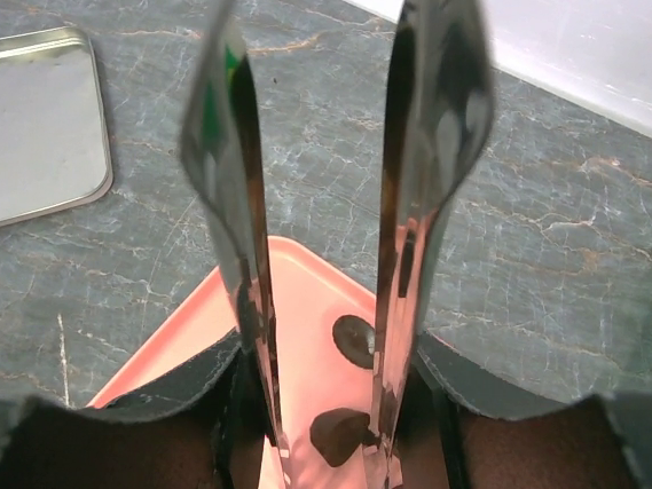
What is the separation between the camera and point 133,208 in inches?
12.86

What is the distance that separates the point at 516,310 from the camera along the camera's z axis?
29.3cm

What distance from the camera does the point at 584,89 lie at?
0.382 meters

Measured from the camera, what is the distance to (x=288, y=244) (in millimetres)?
301

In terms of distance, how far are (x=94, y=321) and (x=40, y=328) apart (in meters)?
0.033

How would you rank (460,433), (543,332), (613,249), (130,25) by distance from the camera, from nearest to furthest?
(460,433) < (543,332) < (613,249) < (130,25)

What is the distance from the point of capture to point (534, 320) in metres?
0.290

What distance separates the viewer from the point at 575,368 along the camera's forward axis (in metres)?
0.276

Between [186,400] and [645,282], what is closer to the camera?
[186,400]

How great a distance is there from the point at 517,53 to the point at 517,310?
0.799 ft

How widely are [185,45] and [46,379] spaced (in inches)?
11.63

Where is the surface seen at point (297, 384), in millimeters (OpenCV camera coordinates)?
(-17, 84, 268)

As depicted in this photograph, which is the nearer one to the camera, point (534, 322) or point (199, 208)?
point (534, 322)

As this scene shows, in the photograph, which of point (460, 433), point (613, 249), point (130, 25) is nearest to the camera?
point (460, 433)

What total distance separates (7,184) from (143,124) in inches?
4.22

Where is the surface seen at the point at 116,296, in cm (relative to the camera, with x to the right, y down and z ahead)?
(-13.8, 3.4, 29.6)

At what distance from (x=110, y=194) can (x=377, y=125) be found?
0.693 ft

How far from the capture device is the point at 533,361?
0.278 m

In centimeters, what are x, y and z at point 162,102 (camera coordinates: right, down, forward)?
(-13.5, -11.7, 37.3)

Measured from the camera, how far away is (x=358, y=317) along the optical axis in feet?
0.890

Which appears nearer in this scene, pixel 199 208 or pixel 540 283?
pixel 540 283

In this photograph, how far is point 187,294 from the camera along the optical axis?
0.297 metres

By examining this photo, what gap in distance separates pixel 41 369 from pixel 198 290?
106 mm
